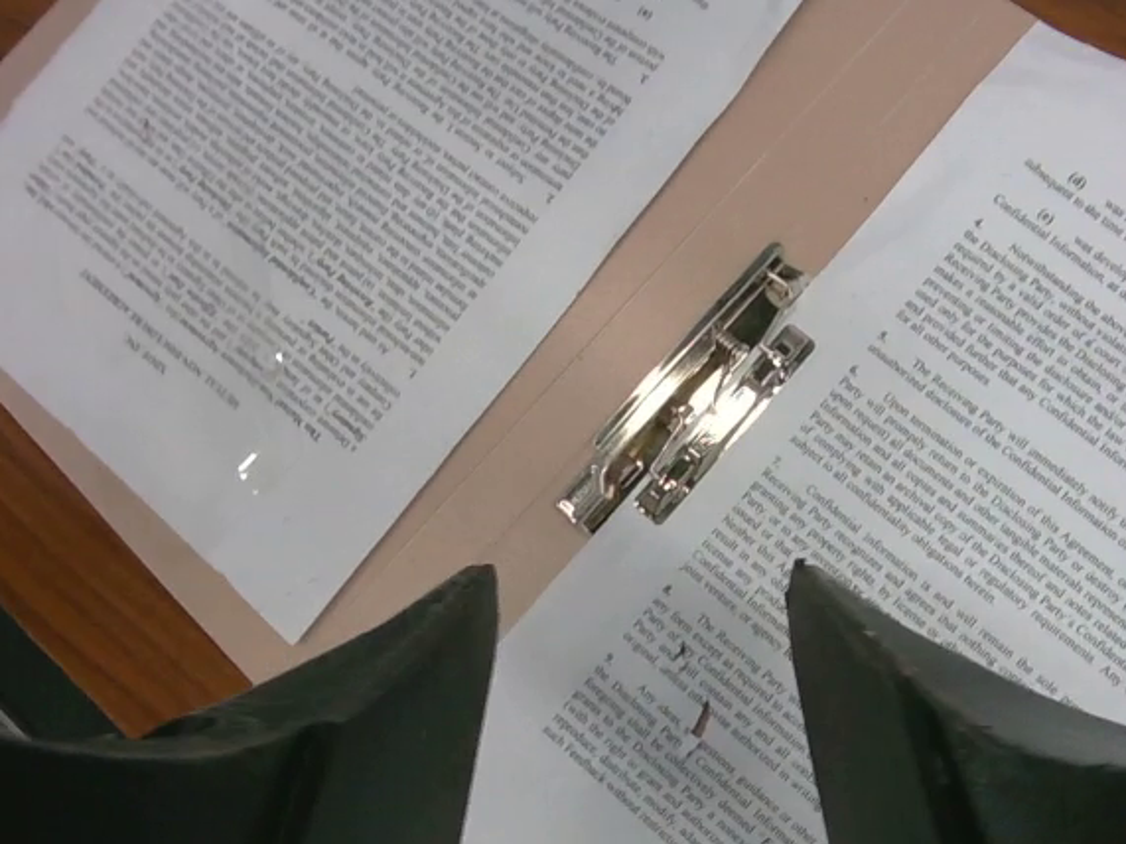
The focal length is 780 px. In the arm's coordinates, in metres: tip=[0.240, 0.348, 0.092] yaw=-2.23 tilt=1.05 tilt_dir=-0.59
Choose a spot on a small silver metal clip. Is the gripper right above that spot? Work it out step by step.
Small silver metal clip: at (716, 383)
Spot straight below the gripper: (674, 591)
Offset right in the image ≈ 0.013 m
Offset up in the image ≈ 0.060 m
Image right, in the arm's axes = (cos(yaw), sin(yaw)) = (cos(-2.23), sin(-2.23)) = (-0.612, -0.790)
Image up, in the arm's axes = (-sin(yaw), cos(yaw)) = (0.790, -0.612)
Move = offset right × image right + offset up × image up = 0.013 × (-0.612, -0.790) + 0.060 × (0.790, -0.612) = (0.039, -0.047) m
Target = tip + move = (0.240, 0.348) + (0.039, -0.047) = (0.279, 0.301) m
Length of the move = √(0.039² + (-0.047)²) = 0.061 m
Lined up (within 0.02 m)? 0.061 ≥ 0.02, so no
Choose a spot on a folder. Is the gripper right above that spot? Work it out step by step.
Folder: at (856, 87)
Spot straight below the gripper: (674, 591)
Offset right in the image ≈ 0.057 m
Offset up in the image ≈ 0.150 m
Image right, in the arm's axes = (cos(yaw), sin(yaw)) = (cos(-2.23), sin(-2.23)) = (-0.612, -0.790)
Image up, in the arm's axes = (-sin(yaw), cos(yaw)) = (0.790, -0.612)
Move = offset right × image right + offset up × image up = 0.057 × (-0.612, -0.790) + 0.150 × (0.790, -0.612) = (0.084, -0.137) m
Target = tip + move = (0.240, 0.348) + (0.084, -0.137) = (0.324, 0.211) m
Length of the move = √(0.084² + (-0.137)²) = 0.161 m
Lined up (within 0.02 m)? 0.161 ≥ 0.02, so no
